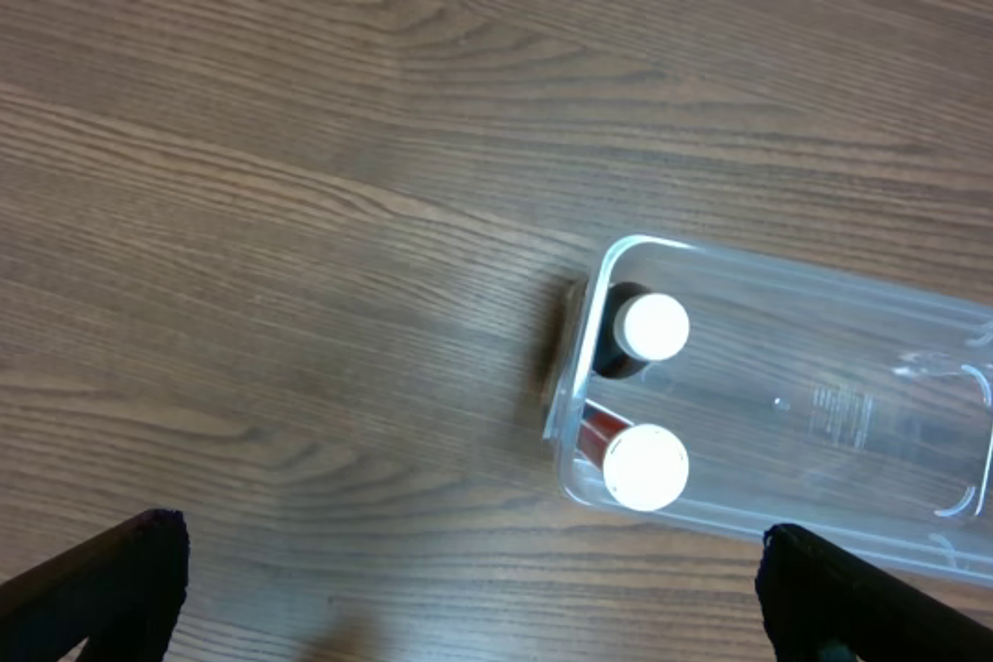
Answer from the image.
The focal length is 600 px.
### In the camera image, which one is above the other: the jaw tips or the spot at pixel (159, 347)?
The spot at pixel (159, 347)

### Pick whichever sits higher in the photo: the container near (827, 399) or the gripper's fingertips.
The container near (827, 399)

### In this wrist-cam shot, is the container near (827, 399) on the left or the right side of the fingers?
Right

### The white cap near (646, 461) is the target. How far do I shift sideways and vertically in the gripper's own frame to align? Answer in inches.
Right by 2.7 inches, then down by 3.0 inches

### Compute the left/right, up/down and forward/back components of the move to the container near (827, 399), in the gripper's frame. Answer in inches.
Right by 9.1 inches, then down by 5.4 inches, then forward by 10.1 inches

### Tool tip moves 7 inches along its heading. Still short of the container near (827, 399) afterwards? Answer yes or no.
Yes

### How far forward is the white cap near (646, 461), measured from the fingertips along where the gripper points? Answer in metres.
0.119 metres

